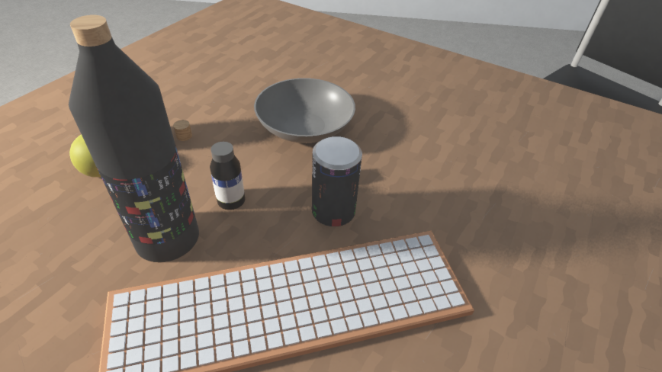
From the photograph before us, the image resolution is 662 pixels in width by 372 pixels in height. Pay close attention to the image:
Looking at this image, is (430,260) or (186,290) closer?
(186,290)

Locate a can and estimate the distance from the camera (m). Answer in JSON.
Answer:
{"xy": [335, 181], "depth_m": 0.564}

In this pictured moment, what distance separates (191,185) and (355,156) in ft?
0.924

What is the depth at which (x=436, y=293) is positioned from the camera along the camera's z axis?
0.542 m

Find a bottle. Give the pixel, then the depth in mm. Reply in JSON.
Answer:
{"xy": [131, 144], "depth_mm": 441}

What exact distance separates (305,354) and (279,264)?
0.119m

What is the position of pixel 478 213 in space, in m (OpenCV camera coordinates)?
(0.228, 0.043, 0.665)

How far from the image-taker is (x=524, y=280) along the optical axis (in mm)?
581

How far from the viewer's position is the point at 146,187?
485 millimetres

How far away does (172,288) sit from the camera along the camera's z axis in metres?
0.533

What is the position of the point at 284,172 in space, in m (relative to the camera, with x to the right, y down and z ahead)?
(-0.077, -0.022, 0.713)

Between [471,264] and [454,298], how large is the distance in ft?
0.254

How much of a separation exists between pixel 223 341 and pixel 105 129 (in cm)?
25.9

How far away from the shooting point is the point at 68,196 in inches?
25.87

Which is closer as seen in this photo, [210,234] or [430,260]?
[430,260]

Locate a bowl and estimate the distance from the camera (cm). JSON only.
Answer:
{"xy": [304, 109], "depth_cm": 83.3}

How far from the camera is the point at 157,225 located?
529 mm

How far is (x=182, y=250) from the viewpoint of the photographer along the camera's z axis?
582mm

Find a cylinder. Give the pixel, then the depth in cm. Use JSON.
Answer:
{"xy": [182, 130], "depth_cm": 74.5}

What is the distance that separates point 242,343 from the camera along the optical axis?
0.487 metres

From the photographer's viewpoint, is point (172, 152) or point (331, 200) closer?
point (172, 152)
